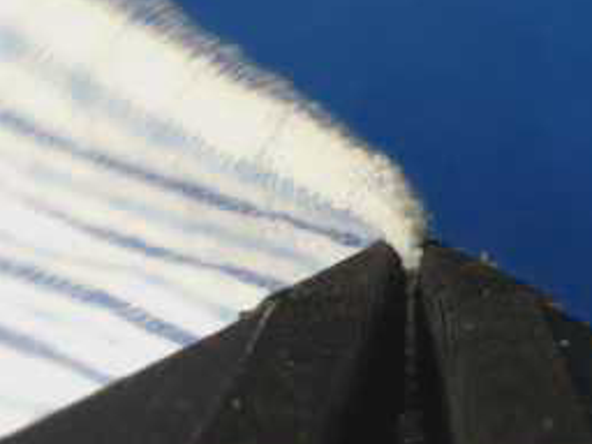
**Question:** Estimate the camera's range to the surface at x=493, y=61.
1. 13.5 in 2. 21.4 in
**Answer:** 1.

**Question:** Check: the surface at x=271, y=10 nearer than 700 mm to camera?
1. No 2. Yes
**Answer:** 2.

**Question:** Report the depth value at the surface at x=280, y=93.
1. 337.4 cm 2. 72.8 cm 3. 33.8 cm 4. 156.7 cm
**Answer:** 3.

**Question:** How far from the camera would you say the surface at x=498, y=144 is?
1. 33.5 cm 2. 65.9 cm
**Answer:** 1.

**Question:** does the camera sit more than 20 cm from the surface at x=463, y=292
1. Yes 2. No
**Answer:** 2.

